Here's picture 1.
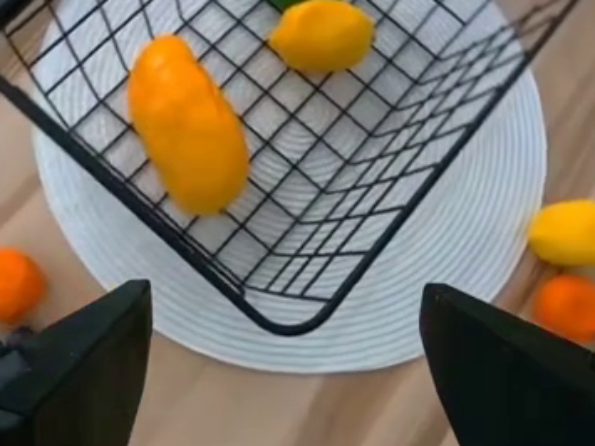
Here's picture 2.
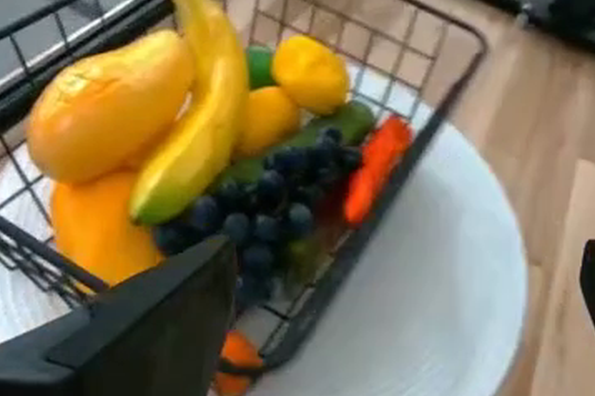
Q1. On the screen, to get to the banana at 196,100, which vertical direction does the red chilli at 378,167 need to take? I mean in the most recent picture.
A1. up

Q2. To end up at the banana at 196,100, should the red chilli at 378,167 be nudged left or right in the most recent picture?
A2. left

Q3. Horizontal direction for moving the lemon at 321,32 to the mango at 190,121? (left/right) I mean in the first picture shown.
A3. left

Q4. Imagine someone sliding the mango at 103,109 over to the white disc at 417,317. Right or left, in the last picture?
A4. right

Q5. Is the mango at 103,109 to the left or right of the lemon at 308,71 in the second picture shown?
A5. left

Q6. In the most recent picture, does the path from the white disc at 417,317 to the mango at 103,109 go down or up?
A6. up

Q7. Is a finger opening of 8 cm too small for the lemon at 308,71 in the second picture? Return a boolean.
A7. false

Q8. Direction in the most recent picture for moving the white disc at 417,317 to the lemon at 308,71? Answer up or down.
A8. up

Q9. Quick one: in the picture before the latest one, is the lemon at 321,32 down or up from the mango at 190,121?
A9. up

